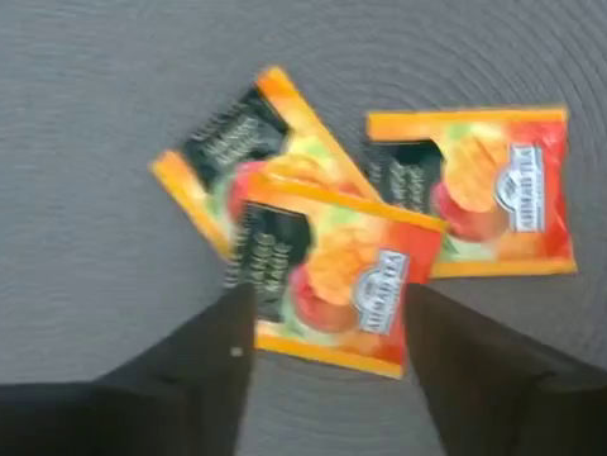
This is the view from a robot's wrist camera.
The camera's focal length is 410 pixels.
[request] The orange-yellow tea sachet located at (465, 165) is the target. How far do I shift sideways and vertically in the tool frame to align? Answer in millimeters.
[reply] right: 56 millimeters and up: 24 millimeters
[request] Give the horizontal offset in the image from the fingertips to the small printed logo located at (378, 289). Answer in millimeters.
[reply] right: 21 millimeters
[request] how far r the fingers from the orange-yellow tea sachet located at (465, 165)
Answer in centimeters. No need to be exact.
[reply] 9 centimeters
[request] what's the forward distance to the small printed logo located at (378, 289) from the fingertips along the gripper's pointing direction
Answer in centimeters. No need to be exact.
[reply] 4 centimeters
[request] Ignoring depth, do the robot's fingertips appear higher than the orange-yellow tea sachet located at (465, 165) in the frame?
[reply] no
